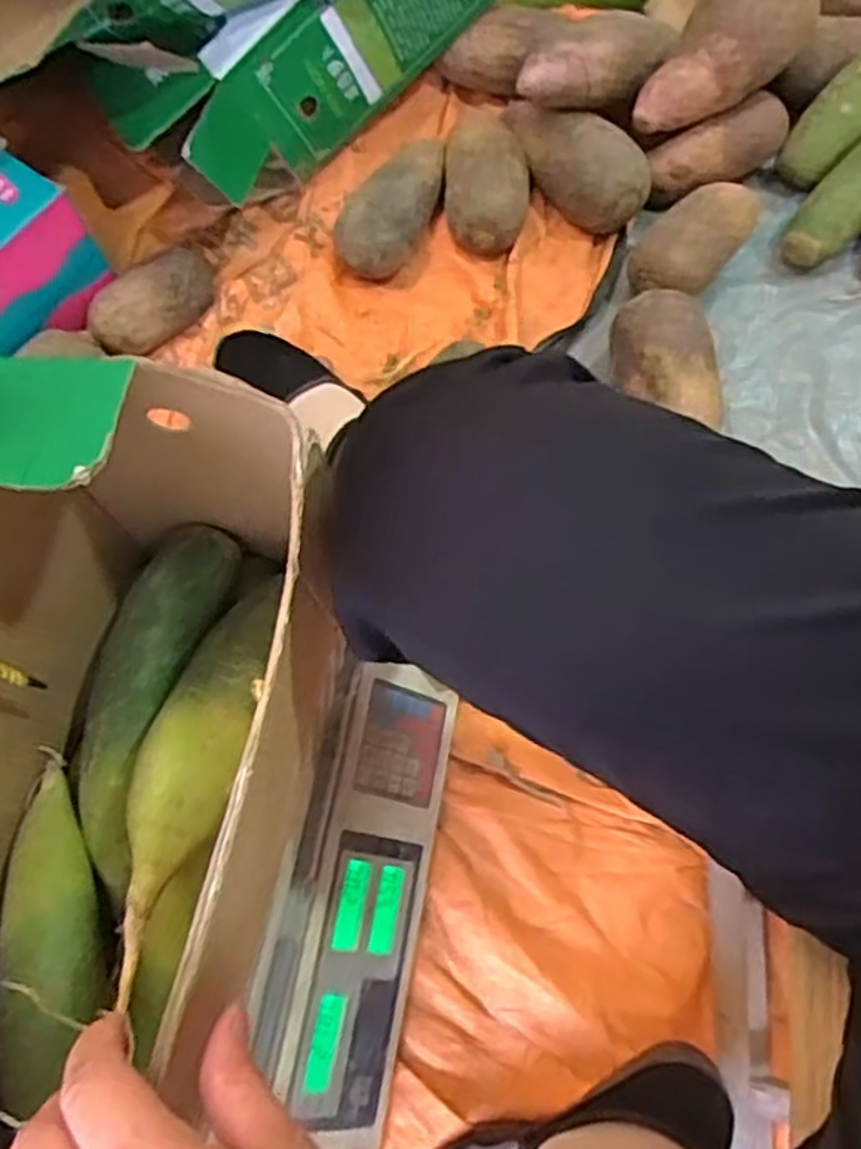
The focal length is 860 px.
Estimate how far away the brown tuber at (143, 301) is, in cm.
74.2
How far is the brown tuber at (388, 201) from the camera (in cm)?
77.0
